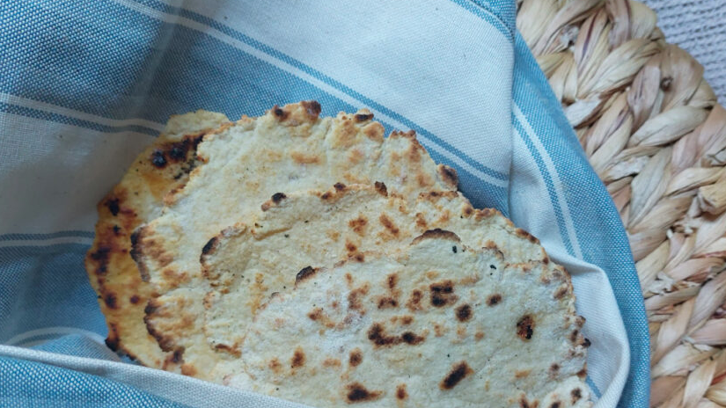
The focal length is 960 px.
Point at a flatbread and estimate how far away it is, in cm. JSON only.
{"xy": [432, 349], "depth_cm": 40.9}
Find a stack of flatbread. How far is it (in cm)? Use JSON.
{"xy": [342, 281], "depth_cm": 39.9}
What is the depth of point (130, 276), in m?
0.419
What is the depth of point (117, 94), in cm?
40.3
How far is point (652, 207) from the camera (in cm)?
48.4
